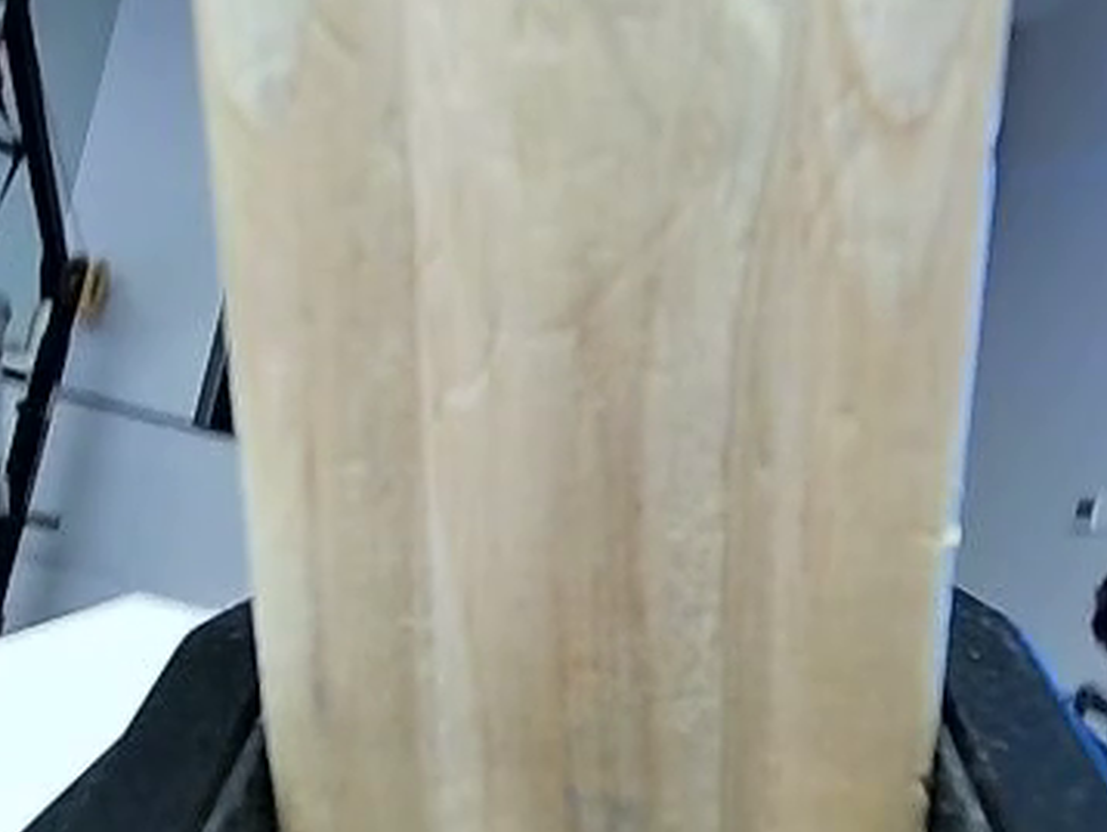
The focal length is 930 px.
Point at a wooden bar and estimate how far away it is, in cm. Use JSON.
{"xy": [601, 1], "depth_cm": 5.4}
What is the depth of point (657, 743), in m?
0.06
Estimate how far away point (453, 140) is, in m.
0.06
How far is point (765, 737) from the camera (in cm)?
6.0
